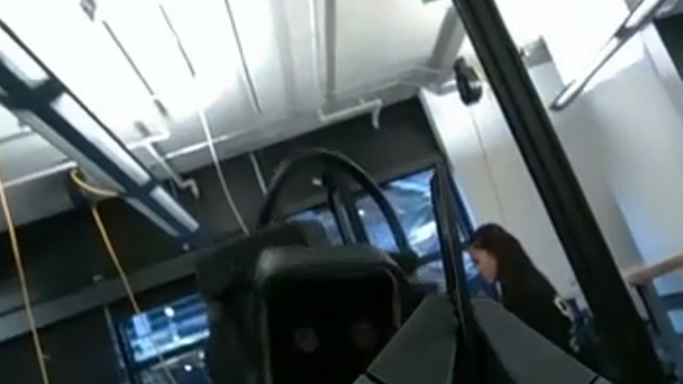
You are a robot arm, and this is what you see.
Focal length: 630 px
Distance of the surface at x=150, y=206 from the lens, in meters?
3.586 m
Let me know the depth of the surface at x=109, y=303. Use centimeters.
447.5 cm
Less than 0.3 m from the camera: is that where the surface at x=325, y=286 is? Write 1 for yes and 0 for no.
1
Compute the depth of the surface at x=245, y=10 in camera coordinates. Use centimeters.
351.3 cm
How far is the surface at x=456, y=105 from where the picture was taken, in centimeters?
504.8 cm
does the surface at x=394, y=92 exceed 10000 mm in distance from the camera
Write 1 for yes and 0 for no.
0
